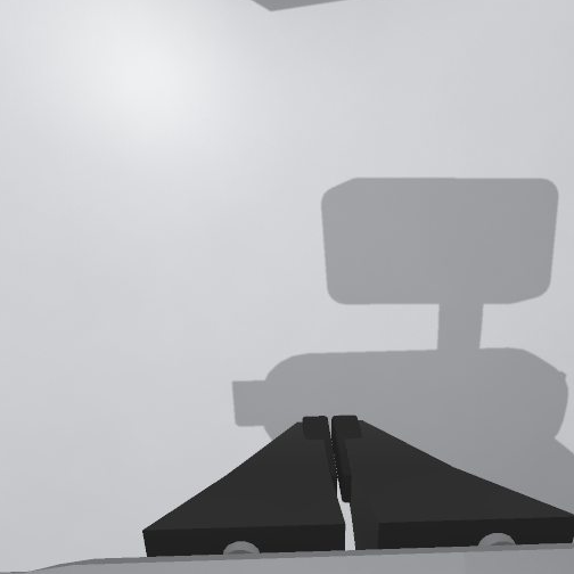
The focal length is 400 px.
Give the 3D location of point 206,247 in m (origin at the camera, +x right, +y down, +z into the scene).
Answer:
(-0.028, -0.014, 0.140)

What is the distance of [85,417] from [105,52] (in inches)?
5.17

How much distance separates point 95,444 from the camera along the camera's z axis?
165 mm

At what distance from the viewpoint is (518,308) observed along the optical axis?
14.9 cm

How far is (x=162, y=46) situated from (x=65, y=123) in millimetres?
39

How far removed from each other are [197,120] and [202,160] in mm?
12

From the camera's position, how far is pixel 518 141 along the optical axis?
0.131m

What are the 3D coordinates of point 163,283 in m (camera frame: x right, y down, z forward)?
(-0.044, -0.001, 0.144)

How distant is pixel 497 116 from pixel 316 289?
8.2cm

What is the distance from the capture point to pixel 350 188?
13.5 cm

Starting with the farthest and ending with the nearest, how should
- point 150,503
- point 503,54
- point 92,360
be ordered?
point 150,503
point 92,360
point 503,54

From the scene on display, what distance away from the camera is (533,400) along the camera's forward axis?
162 millimetres

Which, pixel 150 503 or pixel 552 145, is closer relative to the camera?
pixel 552 145

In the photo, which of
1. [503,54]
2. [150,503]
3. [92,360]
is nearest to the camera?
[503,54]

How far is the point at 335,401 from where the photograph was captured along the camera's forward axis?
0.160 metres

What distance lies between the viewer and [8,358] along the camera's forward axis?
152 millimetres

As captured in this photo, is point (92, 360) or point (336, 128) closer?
point (336, 128)

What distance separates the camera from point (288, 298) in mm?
147

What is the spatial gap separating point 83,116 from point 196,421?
4.61 inches

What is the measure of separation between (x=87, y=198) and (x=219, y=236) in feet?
0.148

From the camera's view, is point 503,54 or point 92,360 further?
point 92,360

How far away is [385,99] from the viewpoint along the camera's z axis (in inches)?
4.99

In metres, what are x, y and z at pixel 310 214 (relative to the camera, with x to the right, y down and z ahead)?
(0.008, -0.025, 0.138)
